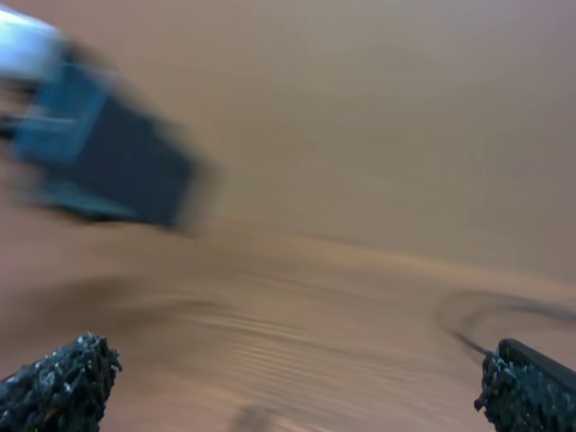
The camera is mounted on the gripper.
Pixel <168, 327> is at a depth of 45.8 cm.
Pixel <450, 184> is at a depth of 57.7 cm.
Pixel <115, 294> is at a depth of 53.0 cm.
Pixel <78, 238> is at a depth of 71.4 cm.
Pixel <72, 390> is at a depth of 8.0 cm.
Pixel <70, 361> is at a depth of 8.1 cm.
